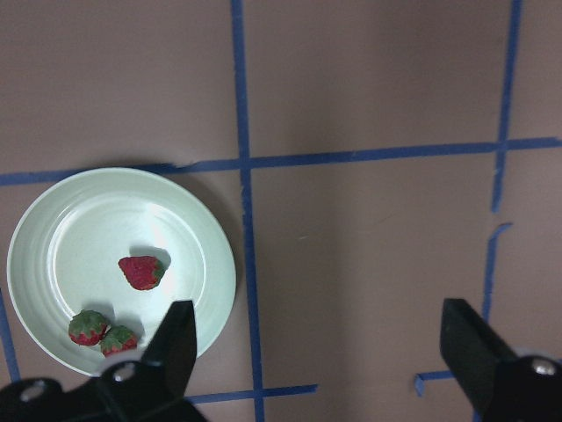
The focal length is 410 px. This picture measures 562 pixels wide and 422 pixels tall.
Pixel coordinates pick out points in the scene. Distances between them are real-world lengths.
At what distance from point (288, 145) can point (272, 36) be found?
0.092 m

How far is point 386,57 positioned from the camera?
35.7cm

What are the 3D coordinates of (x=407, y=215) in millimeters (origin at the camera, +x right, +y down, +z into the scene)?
(113, 6, 392)

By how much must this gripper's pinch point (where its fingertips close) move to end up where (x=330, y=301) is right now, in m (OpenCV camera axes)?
(0.031, 0.052, 0.248)

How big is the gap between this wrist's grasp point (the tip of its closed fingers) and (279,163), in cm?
22.9

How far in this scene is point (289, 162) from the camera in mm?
373

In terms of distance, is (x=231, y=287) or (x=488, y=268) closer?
(x=231, y=287)

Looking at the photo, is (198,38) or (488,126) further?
(488,126)

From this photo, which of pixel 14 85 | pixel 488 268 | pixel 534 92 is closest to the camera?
pixel 14 85

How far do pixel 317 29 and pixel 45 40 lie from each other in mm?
225

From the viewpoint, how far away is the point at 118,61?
344 mm

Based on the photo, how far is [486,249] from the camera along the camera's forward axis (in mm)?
406

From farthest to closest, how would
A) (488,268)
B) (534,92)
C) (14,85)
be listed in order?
(488,268) > (534,92) > (14,85)

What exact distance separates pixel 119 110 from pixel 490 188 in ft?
1.135

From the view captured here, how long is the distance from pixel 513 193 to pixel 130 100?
363 mm

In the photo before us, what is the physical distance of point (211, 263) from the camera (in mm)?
379

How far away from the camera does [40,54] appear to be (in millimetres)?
338

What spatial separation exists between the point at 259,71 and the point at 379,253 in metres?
0.202

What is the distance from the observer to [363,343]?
421mm

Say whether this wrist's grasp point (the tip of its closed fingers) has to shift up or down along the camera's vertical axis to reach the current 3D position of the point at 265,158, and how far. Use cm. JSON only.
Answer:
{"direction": "up", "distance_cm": 8.4}

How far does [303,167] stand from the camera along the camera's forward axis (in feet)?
1.230

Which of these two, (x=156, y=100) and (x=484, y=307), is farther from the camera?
(x=484, y=307)

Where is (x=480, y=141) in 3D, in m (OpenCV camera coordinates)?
(0.178, -0.063, 0.380)

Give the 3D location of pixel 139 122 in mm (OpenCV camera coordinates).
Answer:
(-129, -75, 356)

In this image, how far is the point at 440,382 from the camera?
1.439ft

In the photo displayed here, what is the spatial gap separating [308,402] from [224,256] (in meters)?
0.188

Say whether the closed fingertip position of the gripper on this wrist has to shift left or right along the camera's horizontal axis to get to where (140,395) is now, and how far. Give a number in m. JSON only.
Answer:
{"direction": "left", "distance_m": 0.044}
